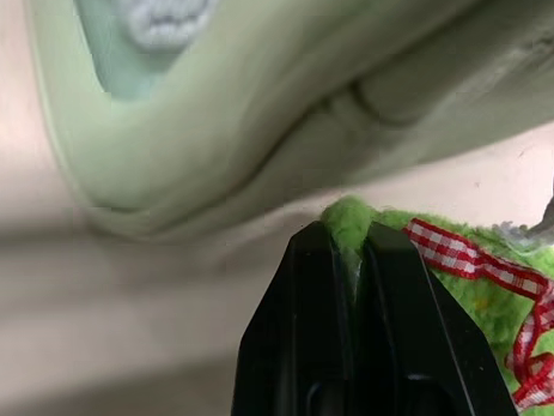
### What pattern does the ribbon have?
The ribbon has a red and white gingham check pattern.

### Work out how far the fuzzy green plush keychain at (518, 374) is from the camera's viewpoint.
8.8 cm

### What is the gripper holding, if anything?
The black gripper is pinching the end of a fuzzy green plush item.

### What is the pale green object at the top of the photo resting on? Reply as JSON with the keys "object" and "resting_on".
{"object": "pale green object", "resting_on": "light-coloured surface"}

### what depth is the point at (86, 378) at
9.6 cm

### From the viewpoint of this shot, is the point at (20, 12) under 6 cm away? Yes or no?
no

